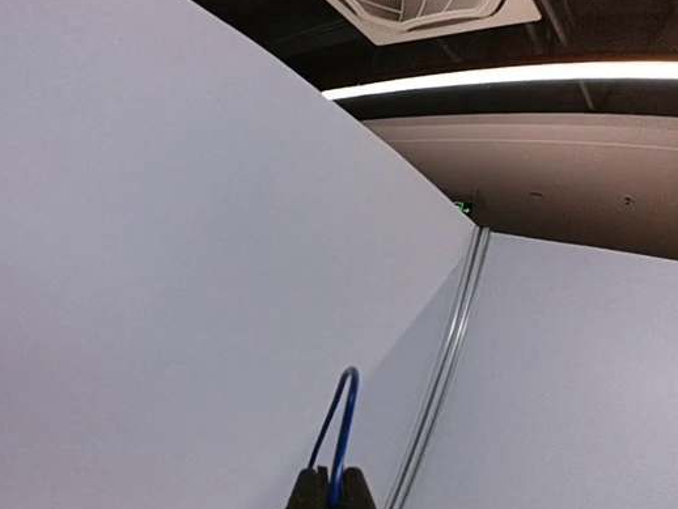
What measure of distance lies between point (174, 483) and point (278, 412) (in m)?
0.173

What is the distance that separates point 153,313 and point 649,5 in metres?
2.759

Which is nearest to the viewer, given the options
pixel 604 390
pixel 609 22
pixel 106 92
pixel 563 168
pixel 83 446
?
pixel 106 92

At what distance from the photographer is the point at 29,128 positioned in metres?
0.317

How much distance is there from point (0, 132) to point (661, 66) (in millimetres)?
2077

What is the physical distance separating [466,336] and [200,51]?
2.384 ft

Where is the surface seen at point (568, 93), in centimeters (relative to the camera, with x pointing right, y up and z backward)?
(134.5, 94.0, -226.2)

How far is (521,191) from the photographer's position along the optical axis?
322.6 cm

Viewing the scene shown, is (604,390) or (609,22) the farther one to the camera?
(609,22)

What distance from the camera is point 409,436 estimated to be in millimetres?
851

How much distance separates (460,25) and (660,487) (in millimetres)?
1902

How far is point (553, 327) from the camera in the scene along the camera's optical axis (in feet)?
2.548

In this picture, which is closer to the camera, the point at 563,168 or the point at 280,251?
the point at 280,251

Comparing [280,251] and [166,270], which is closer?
[166,270]

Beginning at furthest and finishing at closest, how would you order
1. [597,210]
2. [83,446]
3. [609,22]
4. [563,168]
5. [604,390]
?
1. [597,210]
2. [563,168]
3. [609,22]
4. [604,390]
5. [83,446]

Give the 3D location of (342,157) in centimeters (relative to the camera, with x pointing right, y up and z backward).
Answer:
(0.5, 13.2, -59.9)

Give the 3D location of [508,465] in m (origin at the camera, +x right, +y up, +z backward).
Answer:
(0.324, -0.398, -0.742)

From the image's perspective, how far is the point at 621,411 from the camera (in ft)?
2.113

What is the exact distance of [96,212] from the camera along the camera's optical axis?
37.8 centimetres

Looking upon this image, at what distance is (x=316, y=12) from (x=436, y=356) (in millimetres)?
2540

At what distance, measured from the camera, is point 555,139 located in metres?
2.365

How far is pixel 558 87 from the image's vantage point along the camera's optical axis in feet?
7.610

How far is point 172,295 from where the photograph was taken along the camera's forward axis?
1.481 ft
